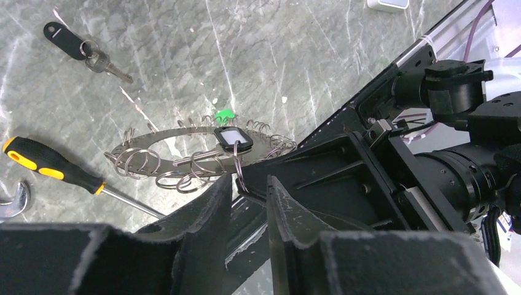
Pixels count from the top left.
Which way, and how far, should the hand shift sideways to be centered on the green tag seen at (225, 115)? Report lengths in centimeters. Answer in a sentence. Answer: The lateral move that lines the hand up with the green tag seen at (225, 115) is 4.5 cm left.
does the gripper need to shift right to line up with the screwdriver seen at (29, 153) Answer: No.
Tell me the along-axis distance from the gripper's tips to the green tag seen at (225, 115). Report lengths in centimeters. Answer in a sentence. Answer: The forward distance from the fingertips along the gripper's axis to the green tag seen at (225, 115) is 19.3 cm.
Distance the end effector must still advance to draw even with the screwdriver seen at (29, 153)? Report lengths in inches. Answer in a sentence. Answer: In the pointing direction, the distance still to close between the jaws and the screwdriver seen at (29, 153) is 3.5 in.
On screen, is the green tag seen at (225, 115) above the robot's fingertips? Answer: Yes.
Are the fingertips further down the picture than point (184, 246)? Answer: No.
